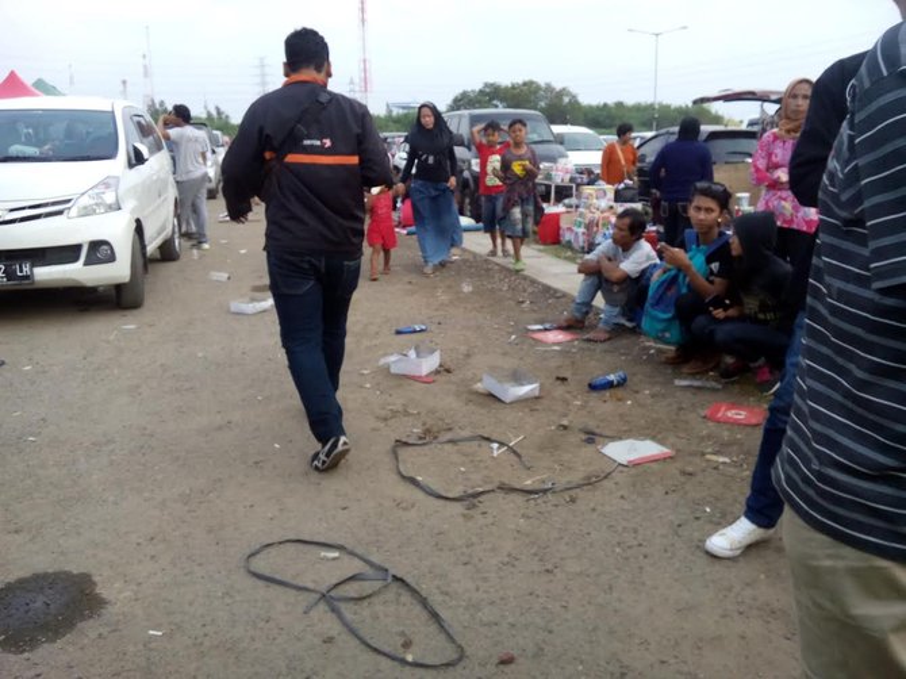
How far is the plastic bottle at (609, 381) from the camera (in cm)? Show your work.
Edges: (587, 387), (627, 376)
True size ≈ 26.0 cm
Size in pixels = √((627 − 587)² + (387 − 376)²) = 41 px
Focal length ≈ 840 px
Distance = focal length × true size ÷ size in pixels = 840 × 26.0 ÷ 41 = 532.7 cm
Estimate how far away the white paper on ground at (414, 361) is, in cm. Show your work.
Edges: (388, 366), (441, 358)
True size ≈ 36.0 cm
Size in pixels = √((441 − 388)² + (366 − 358)²) = 54 px
Distance = focal length × true size ÷ size in pixels = 840 × 36.0 ÷ 54 = 560.0 cm
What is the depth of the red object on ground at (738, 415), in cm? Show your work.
Edges: (705, 410), (765, 417)
True size ≈ 34.0 cm
Size in pixels = √((765 − 705)² + (417 − 410)²) = 60 px
Distance = focal length × true size ÷ size in pixels = 840 × 34.0 ÷ 60 = 476.0 cm
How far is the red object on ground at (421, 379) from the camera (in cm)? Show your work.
Edges: (405, 377), (433, 378)
True size ≈ 18.8 cm
Size in pixels = √((433 − 405)² + (378 − 377)²) = 28 px
Distance = focal length × true size ÷ size in pixels = 840 × 18.8 ÷ 28 = 564.0 cm
